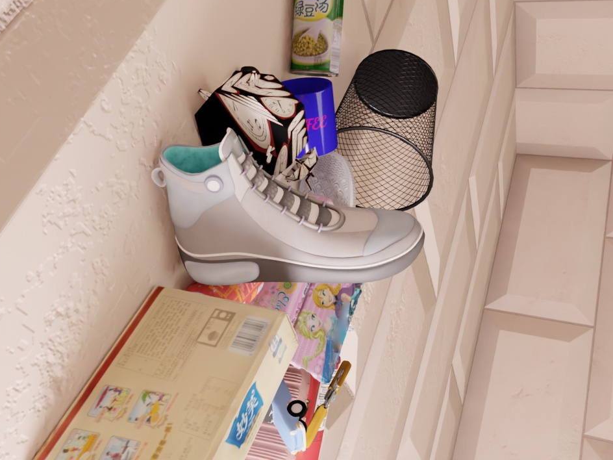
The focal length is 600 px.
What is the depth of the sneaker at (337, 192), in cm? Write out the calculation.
Edges: (311, 172), (357, 286)
Actual size across the line of sight ≈ 18.6 cm
Size in the image = sqrt((357 - 311)^2 + (286 - 172)^2) = 123 px
Distance from the camera = focal length * actual size / size in the image = 600 * 18.6 / 123 = 90.7 cm
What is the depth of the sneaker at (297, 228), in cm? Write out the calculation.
Edges: (161, 151), (407, 268)
Actual size across the line of sight ≈ 26.7 cm
Size in the image = sqrt((407 - 161)^2 + (268 - 151)^2) = 272 px
Distance from the camera = focal length * actual size / size in the image = 600 * 26.7 / 272 = 58.9 cm
